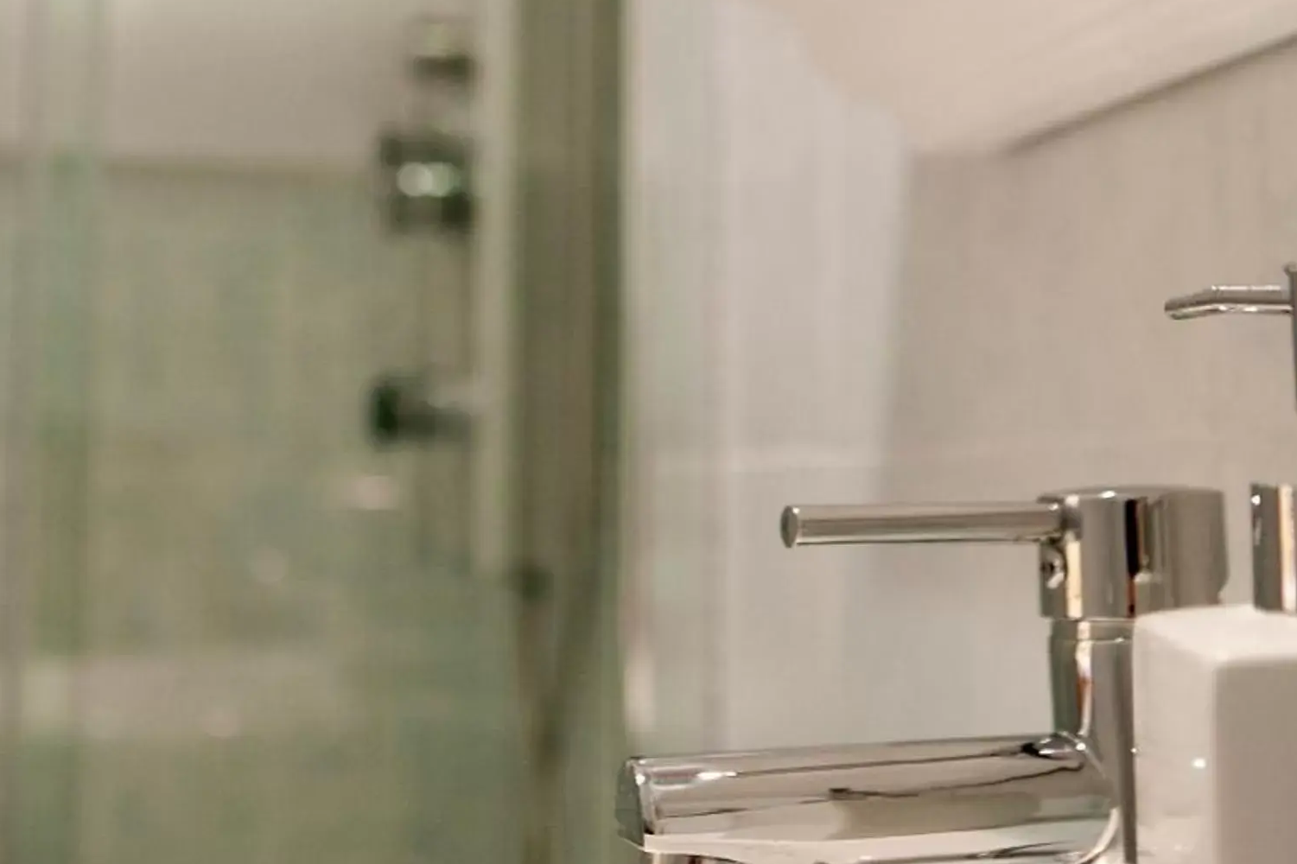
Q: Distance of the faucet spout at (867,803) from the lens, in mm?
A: Roughly 713 mm.
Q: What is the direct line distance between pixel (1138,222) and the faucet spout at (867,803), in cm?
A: approx 24.3 cm
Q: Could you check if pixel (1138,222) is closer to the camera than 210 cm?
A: Yes
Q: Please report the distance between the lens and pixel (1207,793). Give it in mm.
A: Roughly 606 mm from the viewpoint.
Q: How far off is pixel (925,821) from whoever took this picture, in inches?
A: About 28.3 in.
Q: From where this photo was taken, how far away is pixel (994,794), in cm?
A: That's 72.8 cm.
